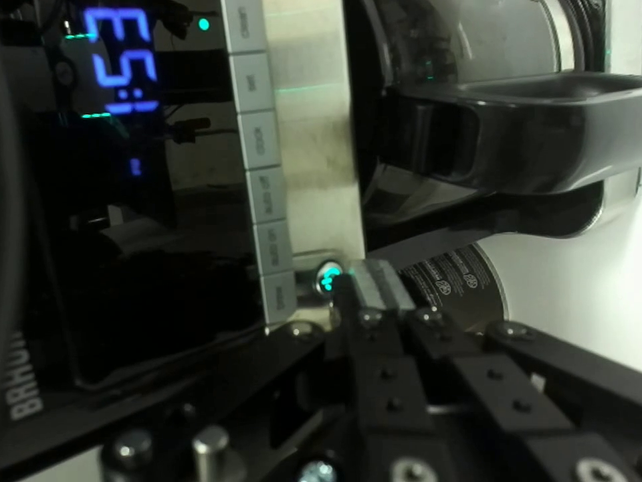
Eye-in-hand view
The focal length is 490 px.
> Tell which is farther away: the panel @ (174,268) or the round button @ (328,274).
For the panel @ (174,268) versus the round button @ (328,274), the deeper object is the round button.
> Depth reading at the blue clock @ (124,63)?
The z-distance from the camera to the blue clock @ (124,63) is 12.2 centimeters.
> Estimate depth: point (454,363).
Judging by eye, point (454,363) is 10.8 centimeters from the camera.
